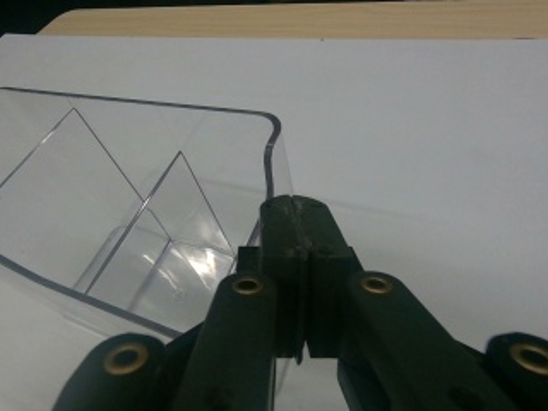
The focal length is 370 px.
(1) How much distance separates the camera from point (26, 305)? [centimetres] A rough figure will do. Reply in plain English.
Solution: About 20 cm.
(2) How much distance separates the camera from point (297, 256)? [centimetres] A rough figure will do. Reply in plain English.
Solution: About 8 cm.
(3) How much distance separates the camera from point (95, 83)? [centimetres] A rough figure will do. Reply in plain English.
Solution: About 33 cm.
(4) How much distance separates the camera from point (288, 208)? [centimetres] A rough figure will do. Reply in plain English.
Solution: About 10 cm.
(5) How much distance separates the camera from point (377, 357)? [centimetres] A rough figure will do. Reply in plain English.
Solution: About 6 cm.
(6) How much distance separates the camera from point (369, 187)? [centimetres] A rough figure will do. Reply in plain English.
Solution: About 20 cm.
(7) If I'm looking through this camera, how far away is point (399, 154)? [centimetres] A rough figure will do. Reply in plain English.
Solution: It's about 21 cm away.
